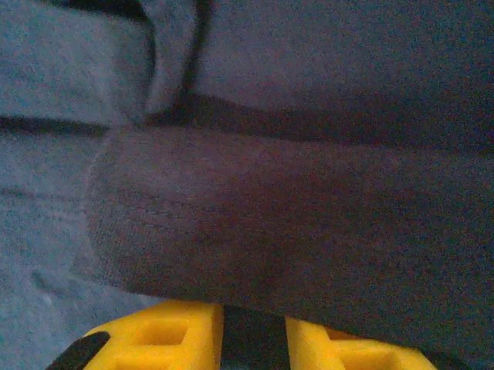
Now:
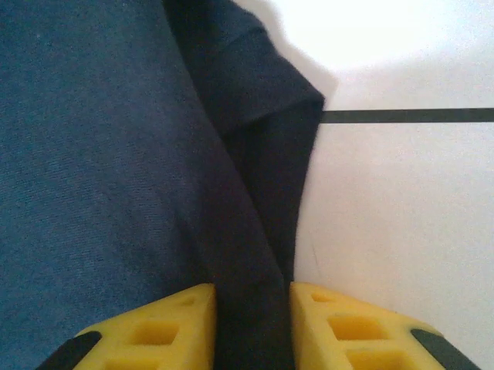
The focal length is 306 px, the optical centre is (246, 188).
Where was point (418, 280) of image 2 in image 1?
out of view
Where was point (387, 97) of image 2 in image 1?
out of view
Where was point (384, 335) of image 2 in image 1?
on the gripper
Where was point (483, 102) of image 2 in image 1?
out of view
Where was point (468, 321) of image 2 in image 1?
out of view
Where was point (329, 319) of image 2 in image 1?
on the gripper
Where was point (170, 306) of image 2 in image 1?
on the gripper
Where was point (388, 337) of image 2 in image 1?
on the gripper
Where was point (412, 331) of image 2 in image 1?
on the gripper
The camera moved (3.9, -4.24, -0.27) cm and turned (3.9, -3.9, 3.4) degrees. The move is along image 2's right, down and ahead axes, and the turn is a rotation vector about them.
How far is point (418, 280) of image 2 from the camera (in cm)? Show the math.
In image 1: out of view, so can't triangulate
Estimated depth ≈ 8.6 cm
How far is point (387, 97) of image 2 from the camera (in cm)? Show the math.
In image 1: out of view, so can't triangulate
Estimated depth ≈ 9.0 cm
